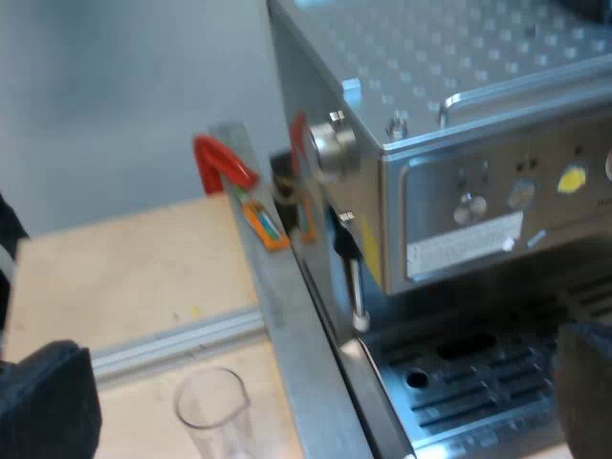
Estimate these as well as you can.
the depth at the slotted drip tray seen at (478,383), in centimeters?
roughly 48.0 cm
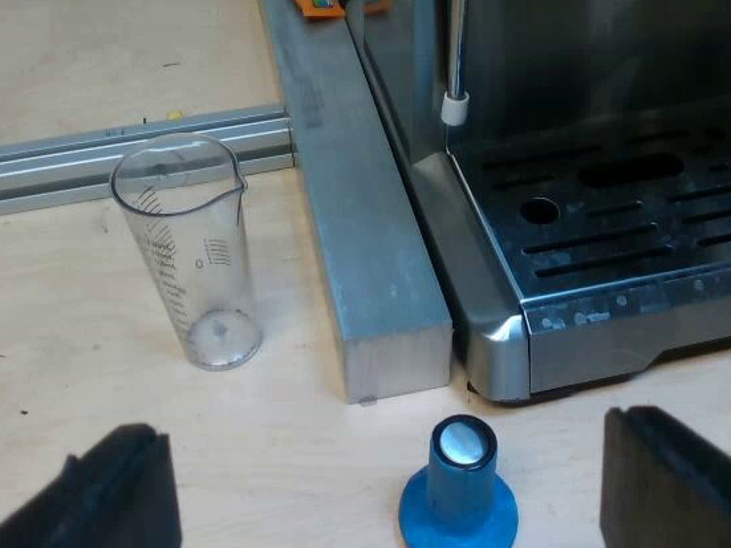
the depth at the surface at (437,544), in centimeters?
roughly 32.3 cm
